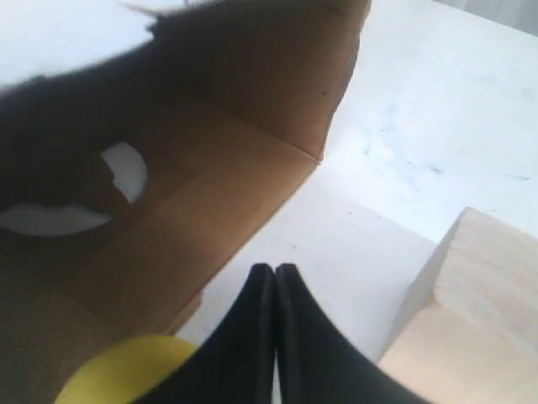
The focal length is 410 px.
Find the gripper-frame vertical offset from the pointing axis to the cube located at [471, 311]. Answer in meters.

Down 0.021 meters.

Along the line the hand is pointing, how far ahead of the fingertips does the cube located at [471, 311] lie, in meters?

0.020 meters.

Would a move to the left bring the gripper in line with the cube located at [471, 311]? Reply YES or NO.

NO.

